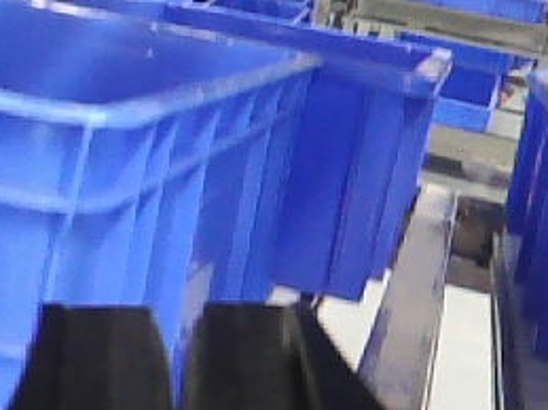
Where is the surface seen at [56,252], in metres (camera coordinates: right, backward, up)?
(-0.065, -0.313, -0.015)

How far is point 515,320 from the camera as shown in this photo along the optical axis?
32.46 inches

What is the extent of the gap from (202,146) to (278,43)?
0.733 meters

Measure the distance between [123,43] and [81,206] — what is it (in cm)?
42.5

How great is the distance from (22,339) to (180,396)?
0.749ft

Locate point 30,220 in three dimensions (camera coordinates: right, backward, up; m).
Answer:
(-0.072, -0.309, -0.005)

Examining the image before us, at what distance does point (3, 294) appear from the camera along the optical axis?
1.036 ft

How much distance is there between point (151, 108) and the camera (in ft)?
1.077

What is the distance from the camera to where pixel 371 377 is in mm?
565

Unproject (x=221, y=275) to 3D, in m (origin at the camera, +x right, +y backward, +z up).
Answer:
(-0.028, -0.558, -0.037)

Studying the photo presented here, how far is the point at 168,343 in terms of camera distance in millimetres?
434

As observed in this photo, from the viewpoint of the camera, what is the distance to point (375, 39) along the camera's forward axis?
1123 millimetres

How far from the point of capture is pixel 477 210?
45.07 inches

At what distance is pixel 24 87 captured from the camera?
0.731 meters

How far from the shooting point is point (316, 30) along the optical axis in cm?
114.2
